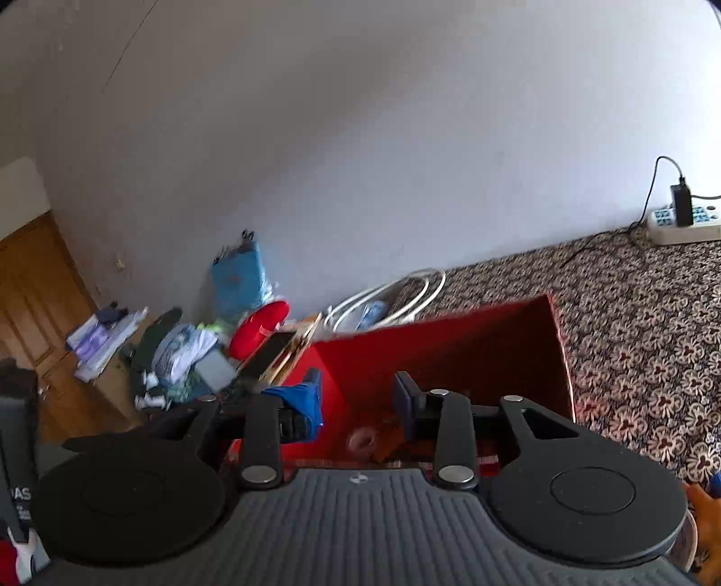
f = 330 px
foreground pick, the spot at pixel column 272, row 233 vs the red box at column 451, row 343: red box at column 451, row 343
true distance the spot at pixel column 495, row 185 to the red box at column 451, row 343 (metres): 0.413
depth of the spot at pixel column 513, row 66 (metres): 0.463
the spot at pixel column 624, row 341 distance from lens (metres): 0.306
